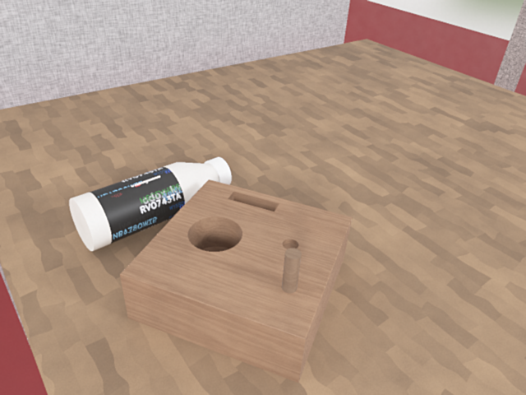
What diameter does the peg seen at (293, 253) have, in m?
0.010
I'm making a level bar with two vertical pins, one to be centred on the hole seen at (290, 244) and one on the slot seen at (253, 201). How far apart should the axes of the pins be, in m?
0.059
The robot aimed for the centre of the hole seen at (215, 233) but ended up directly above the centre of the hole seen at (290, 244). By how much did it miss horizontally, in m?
0.057
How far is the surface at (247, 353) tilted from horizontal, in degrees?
90
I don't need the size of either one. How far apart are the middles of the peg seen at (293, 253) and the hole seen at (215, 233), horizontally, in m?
0.074
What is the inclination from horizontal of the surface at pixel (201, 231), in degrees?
90
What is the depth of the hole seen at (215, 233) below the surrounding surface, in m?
0.031
